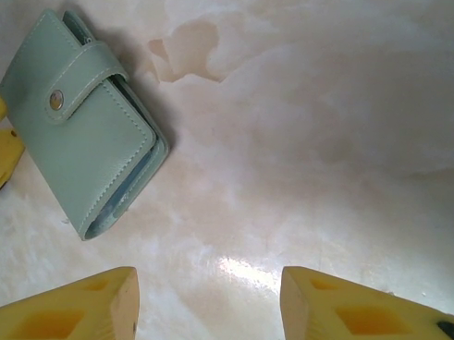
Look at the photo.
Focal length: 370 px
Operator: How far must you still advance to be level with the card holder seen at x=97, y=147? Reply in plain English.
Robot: The approach depth from the fingertips to the card holder is about 8.6cm.
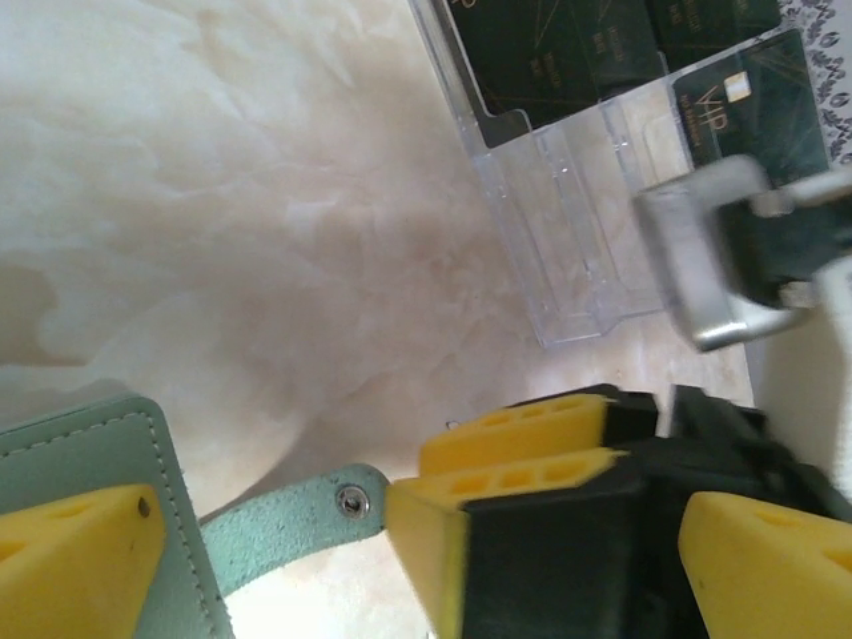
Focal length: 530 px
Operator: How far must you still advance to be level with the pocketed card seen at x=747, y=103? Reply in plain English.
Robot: The approach depth from the fingertips to the pocketed card seen at x=747, y=103 is about 19.3cm.
